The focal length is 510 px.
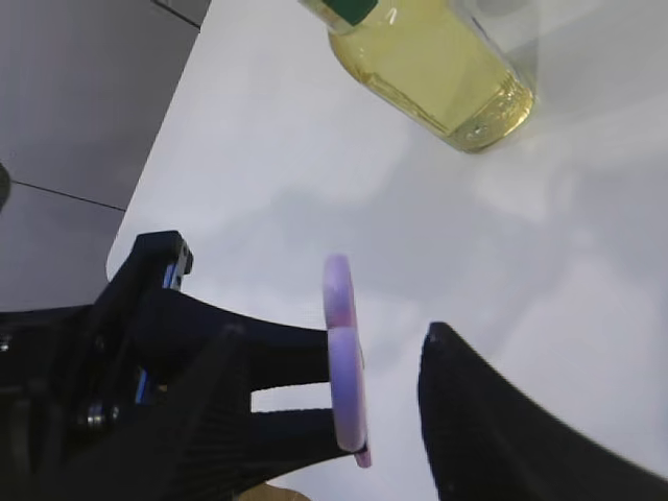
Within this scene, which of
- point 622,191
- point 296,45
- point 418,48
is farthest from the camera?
point 296,45

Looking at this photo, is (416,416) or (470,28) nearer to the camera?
(470,28)

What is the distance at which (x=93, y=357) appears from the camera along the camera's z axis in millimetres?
164

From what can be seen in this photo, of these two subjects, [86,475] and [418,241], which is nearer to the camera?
[86,475]

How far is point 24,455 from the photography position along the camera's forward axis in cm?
13.9

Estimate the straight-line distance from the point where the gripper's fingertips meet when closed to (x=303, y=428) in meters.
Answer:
0.05

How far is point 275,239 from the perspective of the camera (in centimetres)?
48.6

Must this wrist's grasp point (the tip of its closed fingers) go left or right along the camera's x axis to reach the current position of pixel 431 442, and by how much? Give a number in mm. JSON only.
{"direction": "right", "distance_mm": 21}

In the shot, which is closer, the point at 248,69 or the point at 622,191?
the point at 622,191

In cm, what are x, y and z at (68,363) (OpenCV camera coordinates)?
(-8.2, 4.1, 15.7)

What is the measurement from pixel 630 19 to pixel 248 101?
0.38 m

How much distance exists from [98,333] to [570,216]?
257 millimetres

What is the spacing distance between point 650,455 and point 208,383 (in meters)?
0.25

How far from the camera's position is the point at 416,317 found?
359mm

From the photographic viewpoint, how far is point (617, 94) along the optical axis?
11.80 inches

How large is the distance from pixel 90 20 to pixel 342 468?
2.767 ft

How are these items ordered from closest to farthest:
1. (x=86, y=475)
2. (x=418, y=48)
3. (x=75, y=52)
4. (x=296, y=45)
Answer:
(x=86, y=475)
(x=418, y=48)
(x=296, y=45)
(x=75, y=52)

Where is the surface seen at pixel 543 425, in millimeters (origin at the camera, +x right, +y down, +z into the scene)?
(31, 29, 77)

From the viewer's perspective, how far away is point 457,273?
344 mm

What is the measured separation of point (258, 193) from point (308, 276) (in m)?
0.12

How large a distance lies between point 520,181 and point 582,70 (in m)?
0.08

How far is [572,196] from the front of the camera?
0.30 meters

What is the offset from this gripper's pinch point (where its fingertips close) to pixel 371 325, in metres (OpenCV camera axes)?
(0.027, 0.046, 0.264)

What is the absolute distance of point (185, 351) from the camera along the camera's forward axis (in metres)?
0.17

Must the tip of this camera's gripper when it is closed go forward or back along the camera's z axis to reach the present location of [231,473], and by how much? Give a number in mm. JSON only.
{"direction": "back", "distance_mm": 19}

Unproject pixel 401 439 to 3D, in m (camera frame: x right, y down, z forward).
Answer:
(0.044, 0.141, 0.347)

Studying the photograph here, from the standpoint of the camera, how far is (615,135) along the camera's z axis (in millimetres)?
296
